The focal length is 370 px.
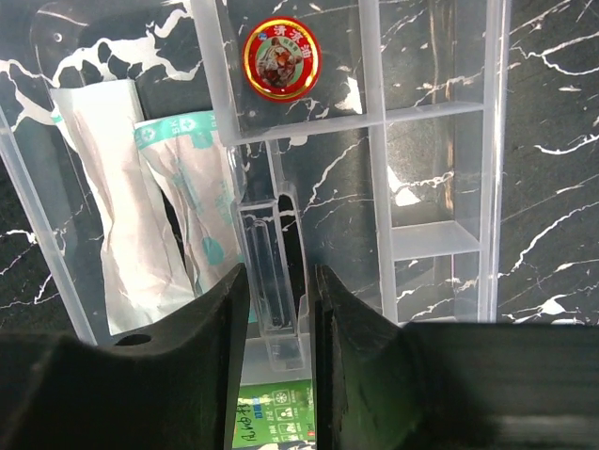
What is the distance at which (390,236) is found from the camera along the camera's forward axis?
0.487ft

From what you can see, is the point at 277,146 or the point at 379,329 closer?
the point at 379,329

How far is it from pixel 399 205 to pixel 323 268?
0.129 ft

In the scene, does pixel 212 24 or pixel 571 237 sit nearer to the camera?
pixel 212 24

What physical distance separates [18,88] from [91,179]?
1.67 inches

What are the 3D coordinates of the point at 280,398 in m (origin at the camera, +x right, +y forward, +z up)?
(-0.008, 0.153, -0.072)

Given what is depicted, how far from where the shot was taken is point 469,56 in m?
0.126

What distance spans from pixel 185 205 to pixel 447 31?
108 mm

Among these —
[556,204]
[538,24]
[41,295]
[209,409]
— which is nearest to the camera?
[209,409]

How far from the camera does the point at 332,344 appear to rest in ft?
0.220

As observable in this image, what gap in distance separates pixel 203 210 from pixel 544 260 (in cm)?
13.8

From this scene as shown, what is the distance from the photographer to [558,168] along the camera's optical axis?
5.42 inches

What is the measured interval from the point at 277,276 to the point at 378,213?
0.046 meters

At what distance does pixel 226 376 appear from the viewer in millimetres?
84

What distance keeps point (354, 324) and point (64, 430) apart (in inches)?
2.45

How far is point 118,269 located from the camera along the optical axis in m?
0.140

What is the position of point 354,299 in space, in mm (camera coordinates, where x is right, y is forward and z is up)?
(15, 102, -21)

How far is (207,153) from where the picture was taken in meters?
0.129

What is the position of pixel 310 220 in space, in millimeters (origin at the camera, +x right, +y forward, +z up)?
(4, 148, 2)

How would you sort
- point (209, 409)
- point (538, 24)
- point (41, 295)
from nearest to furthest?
point (209, 409) → point (538, 24) → point (41, 295)

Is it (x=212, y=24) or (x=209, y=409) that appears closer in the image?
(x=209, y=409)

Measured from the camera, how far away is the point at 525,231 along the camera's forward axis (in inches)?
5.77

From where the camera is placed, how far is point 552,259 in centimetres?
15.0
